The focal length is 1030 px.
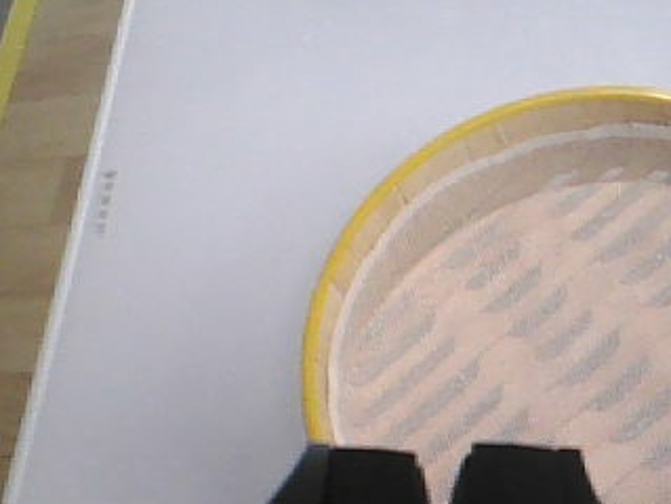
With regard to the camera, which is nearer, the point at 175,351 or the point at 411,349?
the point at 411,349

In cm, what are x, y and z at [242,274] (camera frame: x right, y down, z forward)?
(-4.7, 1.1, 53.5)

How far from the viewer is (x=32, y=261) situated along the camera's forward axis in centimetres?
172.1

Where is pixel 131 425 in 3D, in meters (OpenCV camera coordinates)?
(-0.099, 0.085, 0.514)

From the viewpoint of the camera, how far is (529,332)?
0.442 meters

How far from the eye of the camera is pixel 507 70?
0.535m

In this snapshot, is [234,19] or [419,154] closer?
[419,154]

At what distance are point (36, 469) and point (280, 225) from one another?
0.169 m

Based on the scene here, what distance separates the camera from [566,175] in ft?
1.523

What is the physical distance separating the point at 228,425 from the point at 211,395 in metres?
0.019

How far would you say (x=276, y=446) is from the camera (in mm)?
484

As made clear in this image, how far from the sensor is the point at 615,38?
1.702 ft

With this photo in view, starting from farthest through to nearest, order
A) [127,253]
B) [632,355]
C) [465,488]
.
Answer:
[127,253] > [632,355] > [465,488]

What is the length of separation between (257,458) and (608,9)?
0.288 m

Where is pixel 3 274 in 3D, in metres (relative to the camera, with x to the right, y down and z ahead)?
(-0.531, 0.037, 1.732)

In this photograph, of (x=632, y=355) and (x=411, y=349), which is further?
(x=411, y=349)

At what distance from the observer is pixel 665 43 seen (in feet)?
1.661

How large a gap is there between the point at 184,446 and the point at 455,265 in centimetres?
15.6

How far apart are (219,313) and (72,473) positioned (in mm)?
103

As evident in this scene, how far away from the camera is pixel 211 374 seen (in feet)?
1.684

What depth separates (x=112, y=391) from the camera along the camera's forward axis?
0.528 metres

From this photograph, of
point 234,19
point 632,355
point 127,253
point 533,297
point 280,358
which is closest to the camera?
point 632,355

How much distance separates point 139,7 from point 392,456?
584 mm
